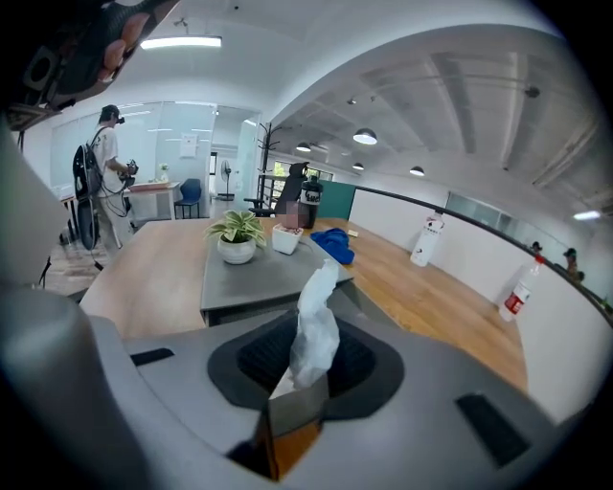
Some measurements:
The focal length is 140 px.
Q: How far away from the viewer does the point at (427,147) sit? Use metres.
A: ~3.829 m
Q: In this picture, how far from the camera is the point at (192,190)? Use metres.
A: ~2.178 m
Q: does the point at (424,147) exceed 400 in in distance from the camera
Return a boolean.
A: False
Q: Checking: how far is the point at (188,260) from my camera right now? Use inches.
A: ~10.8 in
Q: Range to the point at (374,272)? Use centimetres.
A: ~36.8 cm
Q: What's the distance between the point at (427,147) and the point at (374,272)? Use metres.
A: ~6.544 m
